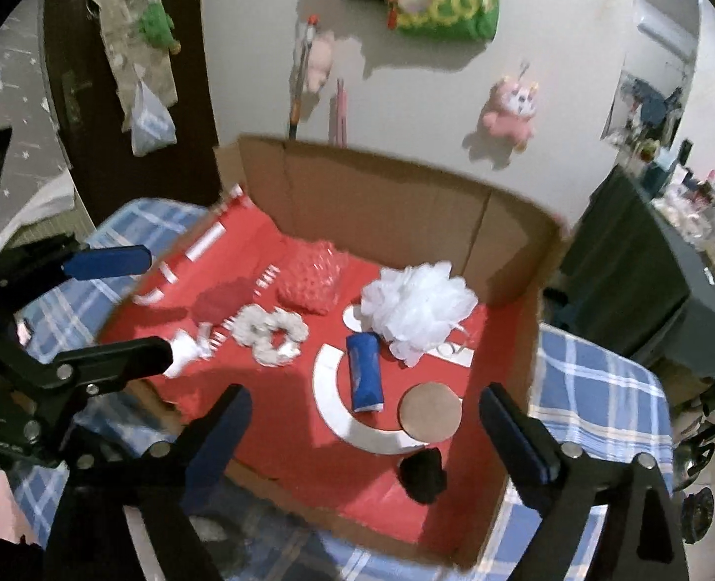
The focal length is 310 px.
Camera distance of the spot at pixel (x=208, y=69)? I'd estimate 1097 mm.
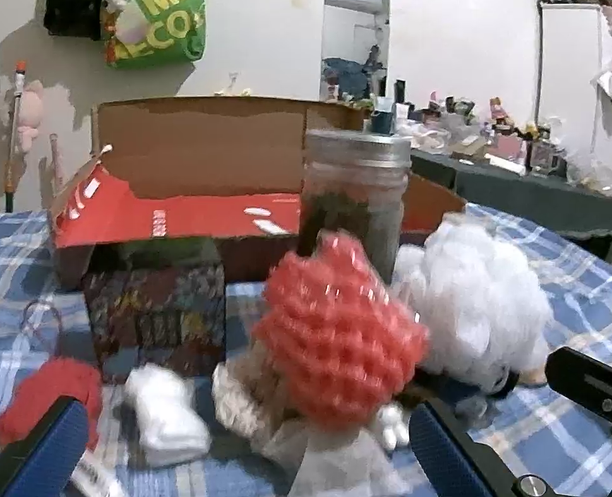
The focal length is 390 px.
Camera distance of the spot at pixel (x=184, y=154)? I'd estimate 490 mm.
